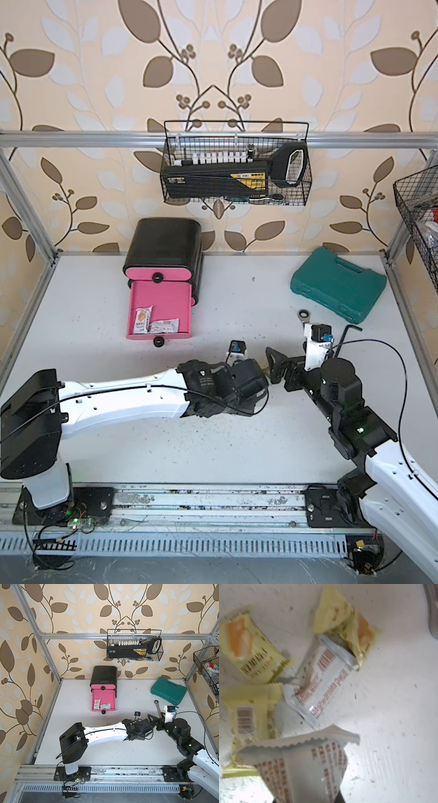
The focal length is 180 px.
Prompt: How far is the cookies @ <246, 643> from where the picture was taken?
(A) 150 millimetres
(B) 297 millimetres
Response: (A)

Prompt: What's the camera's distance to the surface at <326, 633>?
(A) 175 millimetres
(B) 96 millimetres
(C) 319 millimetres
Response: (A)

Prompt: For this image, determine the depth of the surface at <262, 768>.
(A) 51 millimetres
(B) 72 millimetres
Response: (B)

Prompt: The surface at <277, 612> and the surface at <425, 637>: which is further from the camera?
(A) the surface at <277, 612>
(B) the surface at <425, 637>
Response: (B)

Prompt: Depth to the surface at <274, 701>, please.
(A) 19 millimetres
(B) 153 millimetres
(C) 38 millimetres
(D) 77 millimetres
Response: (B)

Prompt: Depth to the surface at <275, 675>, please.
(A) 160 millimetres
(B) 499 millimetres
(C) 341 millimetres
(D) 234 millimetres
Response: (A)

